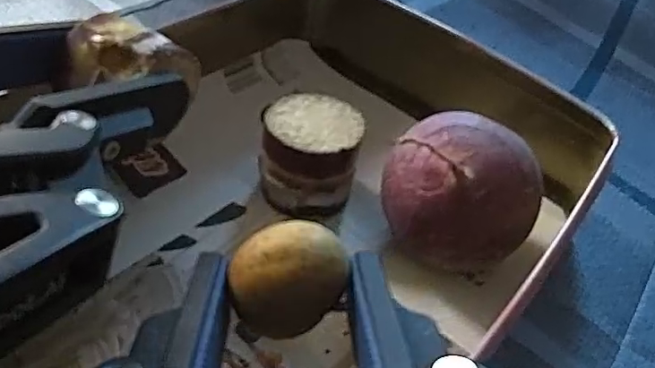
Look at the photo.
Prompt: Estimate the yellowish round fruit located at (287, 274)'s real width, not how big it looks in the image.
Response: approx. 0.024 m

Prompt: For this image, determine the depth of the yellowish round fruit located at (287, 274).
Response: approx. 0.105 m

